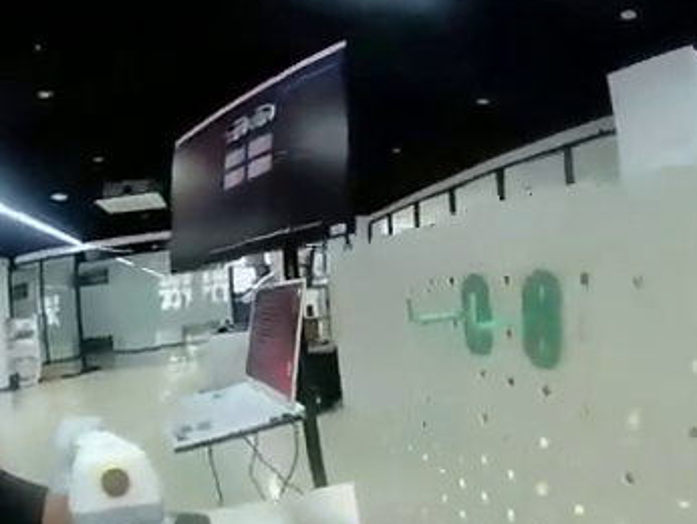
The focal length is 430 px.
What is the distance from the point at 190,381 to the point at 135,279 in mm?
1837

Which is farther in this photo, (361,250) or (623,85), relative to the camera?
(623,85)

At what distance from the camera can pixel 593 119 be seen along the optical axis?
10.660ft

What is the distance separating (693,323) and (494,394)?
122 mm

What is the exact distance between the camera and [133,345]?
558.6cm

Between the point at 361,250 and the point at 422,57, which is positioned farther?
the point at 422,57

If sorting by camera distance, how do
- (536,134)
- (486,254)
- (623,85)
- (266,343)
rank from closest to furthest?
(486,254) < (266,343) < (623,85) < (536,134)

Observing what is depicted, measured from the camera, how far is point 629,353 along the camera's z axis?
0.13m

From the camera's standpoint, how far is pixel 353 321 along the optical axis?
1.407 feet

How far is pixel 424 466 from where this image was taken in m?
0.29

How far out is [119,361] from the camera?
544.7 centimetres

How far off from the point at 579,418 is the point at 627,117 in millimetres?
2985

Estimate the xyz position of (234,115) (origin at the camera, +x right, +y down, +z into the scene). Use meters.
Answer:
(-0.256, -0.326, 0.879)

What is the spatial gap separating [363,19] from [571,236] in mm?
2619

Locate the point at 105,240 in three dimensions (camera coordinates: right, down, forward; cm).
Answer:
(-373.0, -50.7, 579.6)

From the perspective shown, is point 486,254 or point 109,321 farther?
point 109,321

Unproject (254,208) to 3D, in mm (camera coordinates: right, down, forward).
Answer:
(-181, -106, 807)

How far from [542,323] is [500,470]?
90mm

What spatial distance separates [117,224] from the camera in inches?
226.26

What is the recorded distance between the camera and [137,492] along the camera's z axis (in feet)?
0.79

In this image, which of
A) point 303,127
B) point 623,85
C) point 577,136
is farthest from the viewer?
point 577,136

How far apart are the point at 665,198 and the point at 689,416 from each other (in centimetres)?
7.4

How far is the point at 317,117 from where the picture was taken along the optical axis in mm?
708
